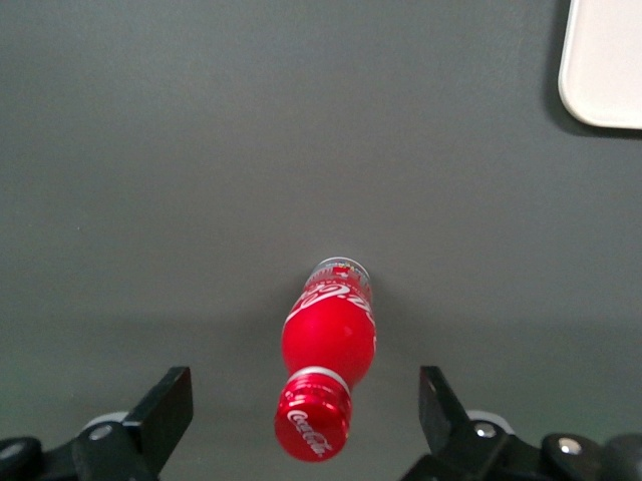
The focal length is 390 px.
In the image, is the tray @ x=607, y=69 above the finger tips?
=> Yes.
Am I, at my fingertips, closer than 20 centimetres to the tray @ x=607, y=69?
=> no
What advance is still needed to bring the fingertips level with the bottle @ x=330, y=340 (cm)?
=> 3.6 centimetres ahead.
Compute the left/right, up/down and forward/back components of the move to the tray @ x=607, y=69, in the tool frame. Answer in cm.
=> The TCP reaches the tray @ x=607, y=69 after a tool-frame translation of 21.3 centimetres to the right, 16.1 centimetres up and 14.5 centimetres forward.
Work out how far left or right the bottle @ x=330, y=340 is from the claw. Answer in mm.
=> 12 millimetres to the right to line up with the bottle @ x=330, y=340.
